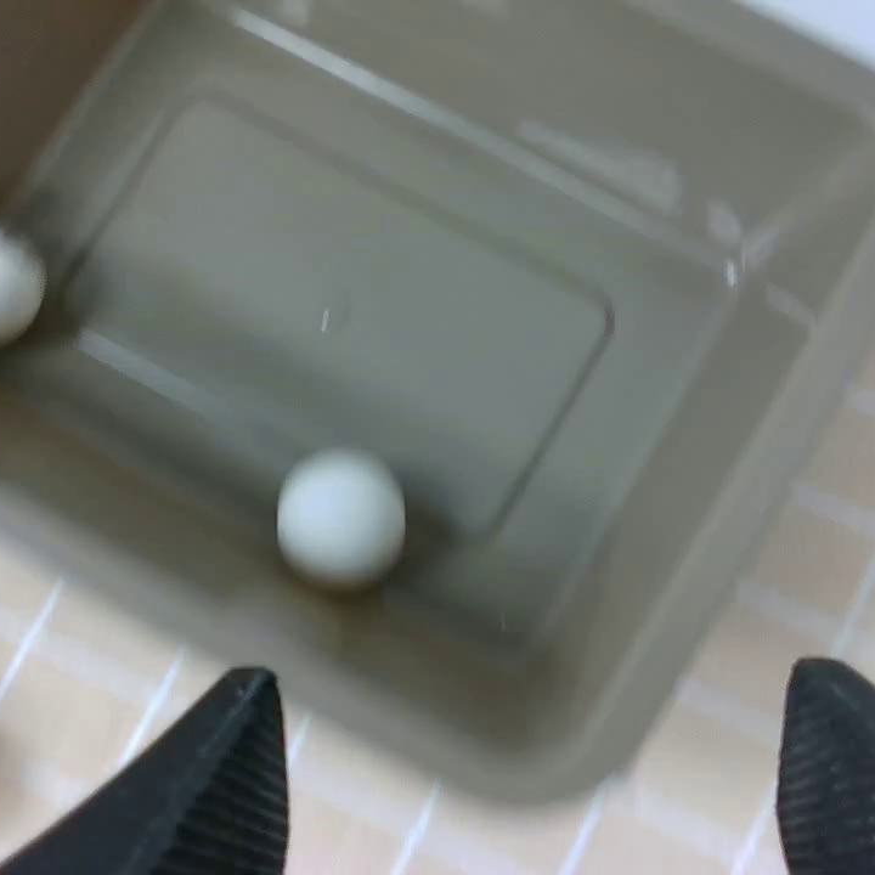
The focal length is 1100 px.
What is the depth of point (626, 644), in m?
0.28
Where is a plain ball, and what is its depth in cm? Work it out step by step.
Position in the image: (340, 496)
Endpoints: (341, 450), (341, 588)
Span in pixels = 588 − 450 = 138 px
True span ≈ 4.4 cm
Distance = focal length × true span / span in pixels = 1100 × 4.4 / 138 = 35.1 cm
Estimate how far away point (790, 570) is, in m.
0.36
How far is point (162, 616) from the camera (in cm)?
26.8
